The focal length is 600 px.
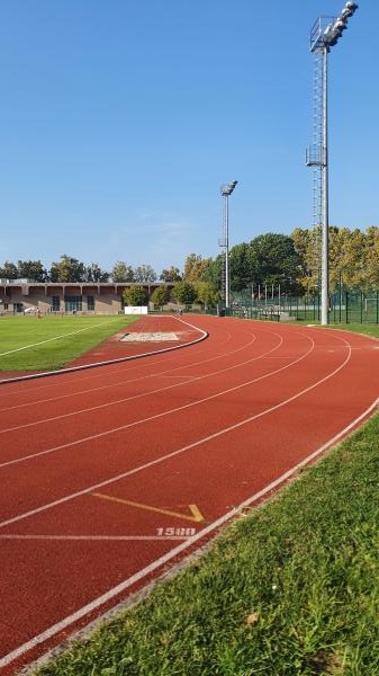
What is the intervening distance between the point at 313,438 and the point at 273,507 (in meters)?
3.07

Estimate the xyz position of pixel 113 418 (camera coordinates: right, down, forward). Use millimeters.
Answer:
(-1279, 1345, 9969)

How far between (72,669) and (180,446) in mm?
4905

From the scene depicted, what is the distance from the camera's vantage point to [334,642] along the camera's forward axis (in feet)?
10.2

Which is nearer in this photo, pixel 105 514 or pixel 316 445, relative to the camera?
pixel 105 514

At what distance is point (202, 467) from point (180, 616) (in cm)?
350

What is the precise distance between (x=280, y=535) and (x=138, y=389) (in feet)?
29.7

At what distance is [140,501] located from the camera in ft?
18.9

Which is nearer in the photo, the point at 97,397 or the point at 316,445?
the point at 316,445

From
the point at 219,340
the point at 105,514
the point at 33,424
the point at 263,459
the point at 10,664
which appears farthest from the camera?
the point at 219,340

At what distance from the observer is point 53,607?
3.74m

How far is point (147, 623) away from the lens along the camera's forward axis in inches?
133

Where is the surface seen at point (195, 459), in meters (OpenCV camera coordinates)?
(0.07, 1.47, 7.26)

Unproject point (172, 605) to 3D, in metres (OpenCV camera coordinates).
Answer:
(-0.10, 1.59, 3.56)

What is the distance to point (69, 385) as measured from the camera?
1412 cm

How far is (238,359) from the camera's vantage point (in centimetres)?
1945

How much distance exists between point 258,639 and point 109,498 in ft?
9.86

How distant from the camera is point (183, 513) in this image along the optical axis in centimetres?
544

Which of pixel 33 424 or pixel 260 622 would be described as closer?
pixel 260 622

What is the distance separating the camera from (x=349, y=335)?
29297 mm

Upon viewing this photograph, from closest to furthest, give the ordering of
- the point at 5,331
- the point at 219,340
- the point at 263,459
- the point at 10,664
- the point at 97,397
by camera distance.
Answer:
1. the point at 10,664
2. the point at 263,459
3. the point at 97,397
4. the point at 219,340
5. the point at 5,331

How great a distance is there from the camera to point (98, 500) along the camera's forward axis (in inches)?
230

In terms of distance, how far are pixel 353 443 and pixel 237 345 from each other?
18270mm
